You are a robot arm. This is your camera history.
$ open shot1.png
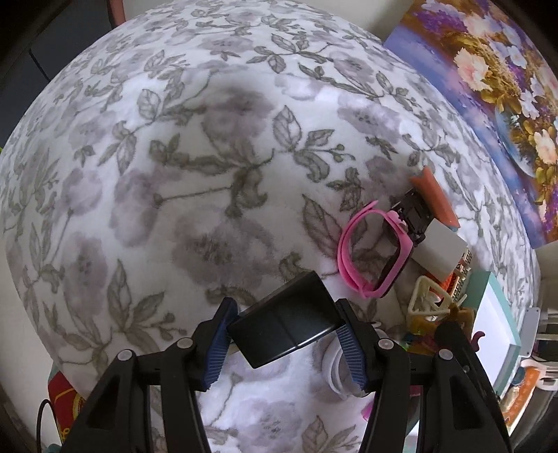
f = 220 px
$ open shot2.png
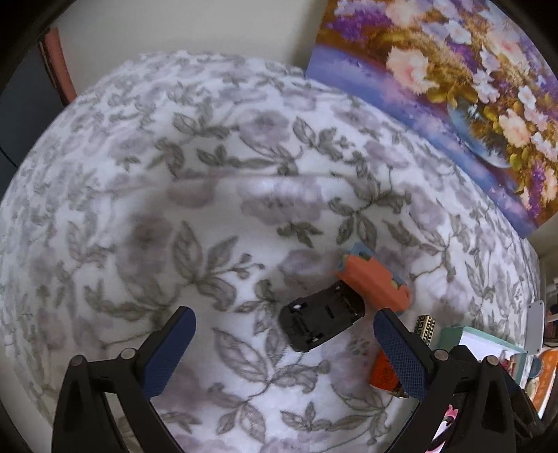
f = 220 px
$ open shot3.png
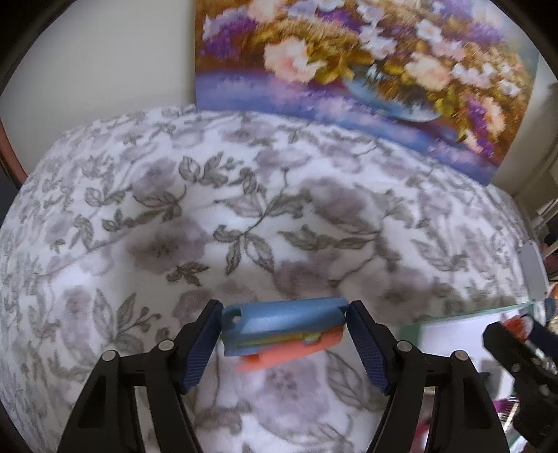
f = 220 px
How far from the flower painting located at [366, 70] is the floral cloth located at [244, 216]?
about 268 millimetres
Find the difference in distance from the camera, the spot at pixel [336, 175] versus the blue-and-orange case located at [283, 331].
about 134 millimetres
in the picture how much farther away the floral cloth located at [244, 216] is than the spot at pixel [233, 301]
about 31 millimetres
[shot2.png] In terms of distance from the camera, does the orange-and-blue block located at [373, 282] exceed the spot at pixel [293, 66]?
nope
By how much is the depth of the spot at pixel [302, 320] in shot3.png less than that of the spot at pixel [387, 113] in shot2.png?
169 millimetres
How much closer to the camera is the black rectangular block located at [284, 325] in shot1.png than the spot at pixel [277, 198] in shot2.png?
97 millimetres
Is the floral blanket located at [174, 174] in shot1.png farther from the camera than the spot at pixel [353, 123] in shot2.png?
nope
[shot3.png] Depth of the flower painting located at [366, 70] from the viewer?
about 208 millimetres
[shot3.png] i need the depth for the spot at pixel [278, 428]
about 115 millimetres
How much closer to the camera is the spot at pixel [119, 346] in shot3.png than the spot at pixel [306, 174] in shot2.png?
78 millimetres
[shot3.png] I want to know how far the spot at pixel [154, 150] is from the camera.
about 237 millimetres
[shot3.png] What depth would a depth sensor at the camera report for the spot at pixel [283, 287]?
about 168 millimetres
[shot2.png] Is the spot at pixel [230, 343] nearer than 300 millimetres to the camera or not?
yep
